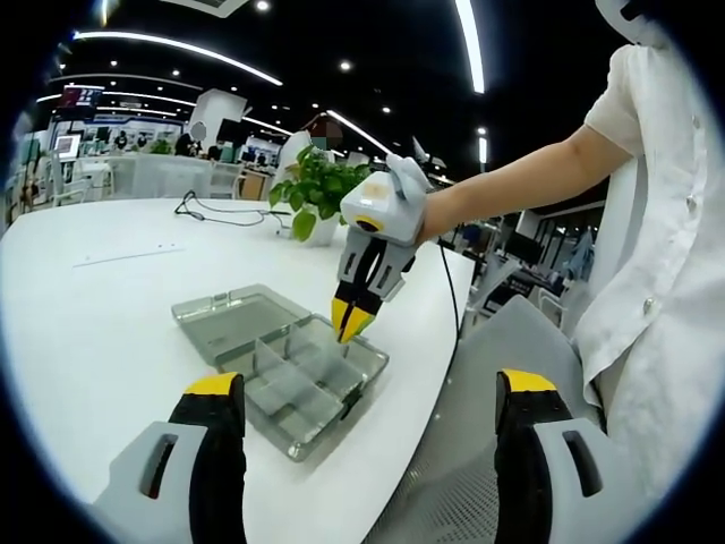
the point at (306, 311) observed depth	12.7 inches
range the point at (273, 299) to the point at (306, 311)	2.4 inches
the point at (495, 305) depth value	104.7 inches
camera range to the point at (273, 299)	13.4 inches
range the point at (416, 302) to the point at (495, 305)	101.1 inches
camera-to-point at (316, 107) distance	171.3 inches
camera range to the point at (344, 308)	10.3 inches
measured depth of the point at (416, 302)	23.1 inches
